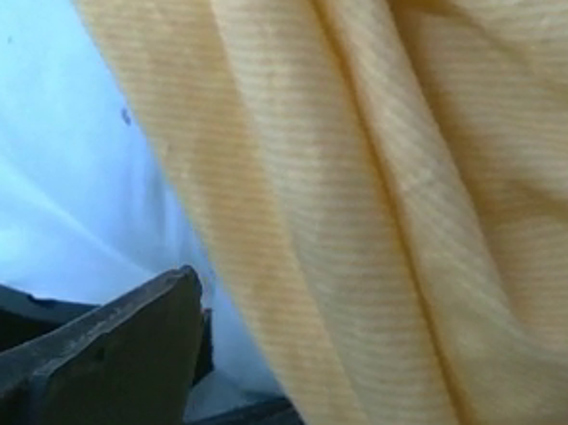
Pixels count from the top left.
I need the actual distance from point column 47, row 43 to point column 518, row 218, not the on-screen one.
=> 189 mm
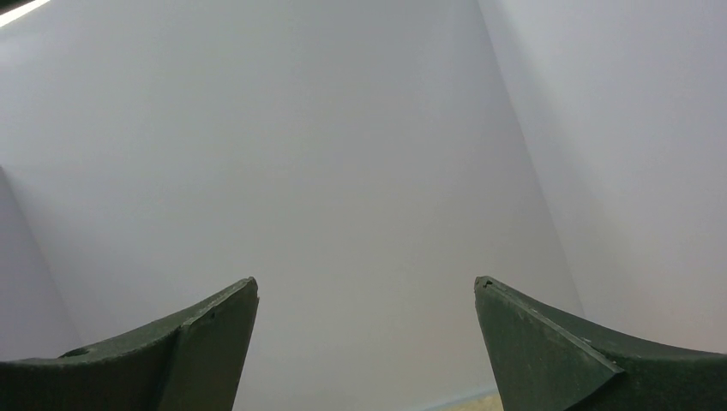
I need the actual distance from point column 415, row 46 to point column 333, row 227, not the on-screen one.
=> 418 mm
